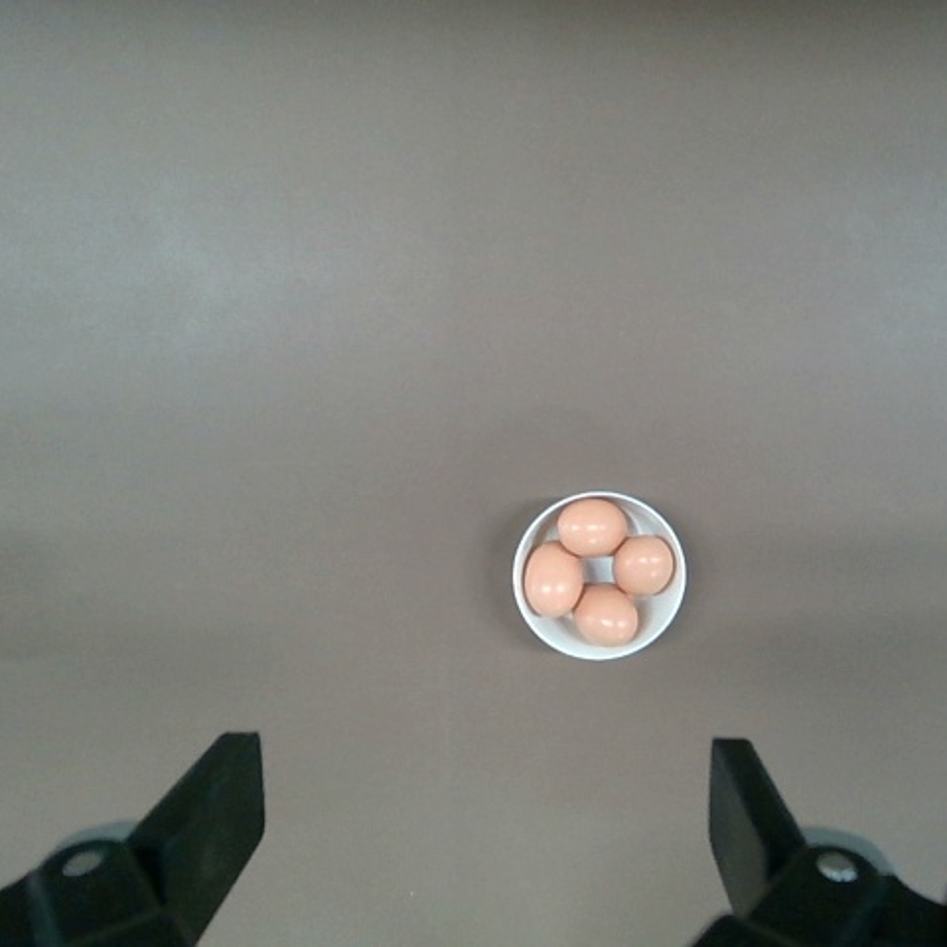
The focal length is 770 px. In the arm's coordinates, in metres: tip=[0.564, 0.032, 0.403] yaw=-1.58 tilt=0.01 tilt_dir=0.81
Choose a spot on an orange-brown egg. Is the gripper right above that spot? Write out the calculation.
Orange-brown egg: pixel (606, 616)
Spot straight below the gripper: (529, 498)
Error right in the picture ≈ 0.054 m
Error up in the picture ≈ -0.080 m
Picture right, in the arm's axes = (cos(yaw), sin(yaw)) = (cos(-1.58), sin(-1.58)) = (-0.009, -1.000)
Picture up, in the arm's axes = (-sin(yaw), cos(yaw)) = (1.000, -0.009)
Move = error right × picture right + error up × picture up = 0.054 × (-0.009, -1.000) + (-0.080) × (1.000, -0.009) = (-0.080, -0.053) m
New position = tip + move = (0.564, 0.032) + (-0.080, -0.053) = (0.484, -0.021) m
Length of the move = √((-0.080)² + (-0.053)²) = 0.096 m
Lined up (within 0.02 m)? 0.096 ≥ 0.02, so no
